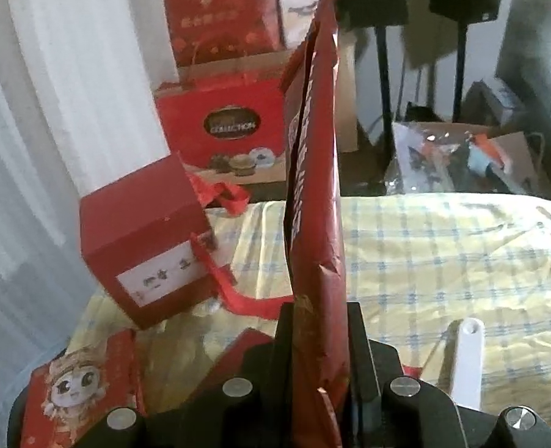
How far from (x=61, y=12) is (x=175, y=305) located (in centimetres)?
39.9

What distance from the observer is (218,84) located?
700 mm

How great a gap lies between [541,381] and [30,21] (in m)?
0.648

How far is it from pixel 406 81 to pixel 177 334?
1062 mm

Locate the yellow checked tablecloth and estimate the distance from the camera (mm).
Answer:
[475,266], 360 mm

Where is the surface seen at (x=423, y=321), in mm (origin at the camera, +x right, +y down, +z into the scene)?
(137, 93, 326)

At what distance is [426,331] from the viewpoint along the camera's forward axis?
318mm

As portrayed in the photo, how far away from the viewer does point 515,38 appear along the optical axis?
0.870m

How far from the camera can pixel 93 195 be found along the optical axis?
1.179 feet

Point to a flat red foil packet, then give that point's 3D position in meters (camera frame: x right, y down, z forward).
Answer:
(313,168), at (0.010, -0.014, 0.096)

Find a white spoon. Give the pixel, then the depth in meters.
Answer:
(466, 363), 0.270 meters

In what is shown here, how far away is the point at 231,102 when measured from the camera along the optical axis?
70.6 cm

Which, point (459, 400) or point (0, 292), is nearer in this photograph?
point (459, 400)

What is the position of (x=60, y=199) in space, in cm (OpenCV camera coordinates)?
(-31.7, -3.4, 49.0)

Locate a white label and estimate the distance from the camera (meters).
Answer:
(157, 274), 0.343 meters

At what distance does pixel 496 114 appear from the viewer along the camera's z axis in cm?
86.7

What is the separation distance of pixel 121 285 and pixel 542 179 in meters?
0.832

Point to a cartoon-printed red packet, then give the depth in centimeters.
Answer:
(78,388), 30.5 centimeters

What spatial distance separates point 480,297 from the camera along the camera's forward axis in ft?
1.089

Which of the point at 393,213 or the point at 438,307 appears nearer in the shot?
the point at 438,307

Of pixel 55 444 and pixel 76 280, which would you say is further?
pixel 76 280

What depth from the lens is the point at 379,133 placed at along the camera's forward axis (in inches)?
39.07
